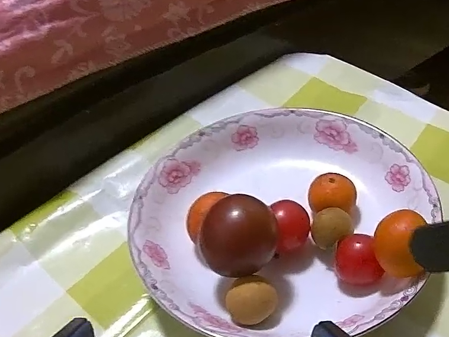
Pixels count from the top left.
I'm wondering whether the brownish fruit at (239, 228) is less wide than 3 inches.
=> Yes
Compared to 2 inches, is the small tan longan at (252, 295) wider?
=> No
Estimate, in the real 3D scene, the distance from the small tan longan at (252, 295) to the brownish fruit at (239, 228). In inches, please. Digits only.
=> 1.3
